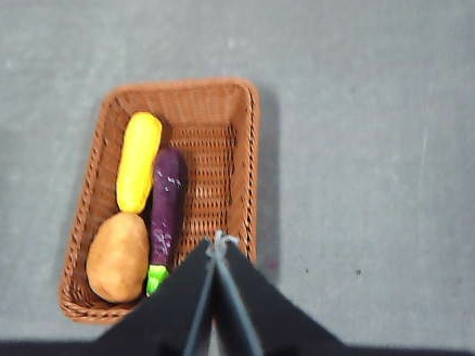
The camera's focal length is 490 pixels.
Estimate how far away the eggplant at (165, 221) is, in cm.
52.2
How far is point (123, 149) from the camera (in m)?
0.588
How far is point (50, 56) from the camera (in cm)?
75.3
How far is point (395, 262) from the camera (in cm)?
51.8
